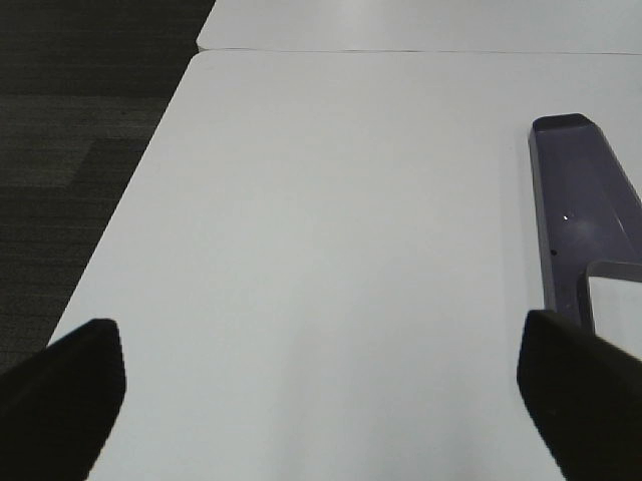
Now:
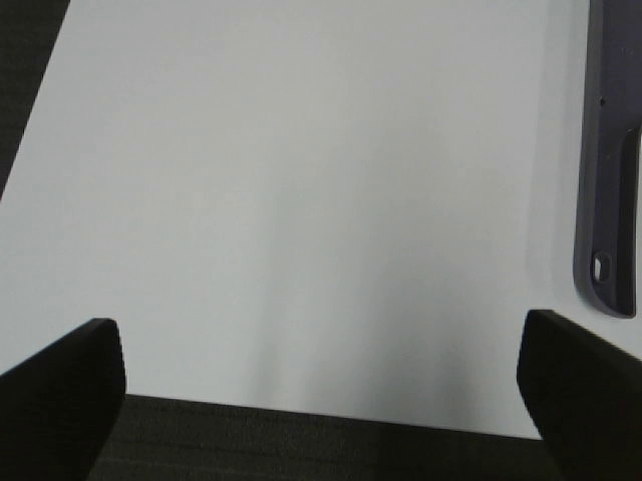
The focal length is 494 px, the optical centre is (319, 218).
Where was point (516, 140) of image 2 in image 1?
[485, 282]
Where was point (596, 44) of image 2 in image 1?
[538, 210]
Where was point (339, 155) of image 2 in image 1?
[338, 297]
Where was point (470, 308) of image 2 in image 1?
[465, 428]
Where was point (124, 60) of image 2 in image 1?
[164, 230]
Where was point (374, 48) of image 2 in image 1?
[363, 217]
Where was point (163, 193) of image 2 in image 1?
[186, 332]
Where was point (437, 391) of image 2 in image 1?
out of view
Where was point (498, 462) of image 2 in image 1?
out of view
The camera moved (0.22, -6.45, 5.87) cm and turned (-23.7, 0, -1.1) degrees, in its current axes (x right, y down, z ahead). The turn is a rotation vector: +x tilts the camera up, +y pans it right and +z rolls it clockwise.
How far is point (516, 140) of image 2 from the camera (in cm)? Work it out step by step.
In image 1: (485, 282)
Lens distortion: small
With the camera's turn undone = (485, 282) rotated by (23.7, 0, 1.1) degrees = (491, 77)
Disparity in y = 77 − 140 = -63 px
Pixels from centre = 77 − 218 = -141 px
Depth = (focal length × move down − pixels from centre × move ahead) ÷ disparity = (494 × (-6.45) − (-141) × 5.87) ÷ (-63) = (-3186.3 − (-827.67)) ÷ (-63) = -2358.63 ÷ (-63) = 37.4 cm
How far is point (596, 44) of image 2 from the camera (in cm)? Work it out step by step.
In image 1: (538, 210)
Lens distortion: small
With the camera's turn undone = (538, 210) rotated by (23.7, 0, 1.1) degrees = (562, -4)
Disparity in y = -4 − 44 = -48 px
Pixels from centre = -4 − 218 = -222 px
Depth = (focal length × move down − pixels from centre × move ahead) ÷ disparity = (494 × (-6.45) − (-222) × 5.87) ÷ (-48) = (-3186.3 − (-1303.14)) ÷ (-48) = -1883.16 ÷ (-48) = 39.2 cm
